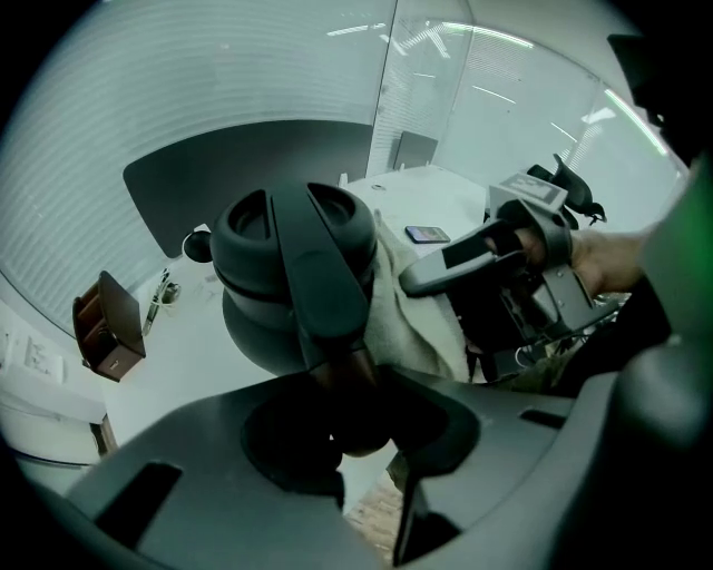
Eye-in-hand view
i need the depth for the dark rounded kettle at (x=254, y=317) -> approximately 79 mm
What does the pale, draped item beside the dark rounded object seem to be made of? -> Cloth or fabric
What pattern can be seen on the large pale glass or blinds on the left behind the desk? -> Thin horizontal stripes
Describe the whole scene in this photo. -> A fisheye view shows a white desk in an office-like room with glass walls, and a gripper in the foreground at a dark rounded object. A light cloth, a phone and a dark brown wooden organizer are also on the desk. On the right, a hand holds another gripper device.
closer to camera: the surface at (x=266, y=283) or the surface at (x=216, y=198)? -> the surface at (x=266, y=283)
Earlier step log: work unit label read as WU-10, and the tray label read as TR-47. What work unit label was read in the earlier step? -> WU-10
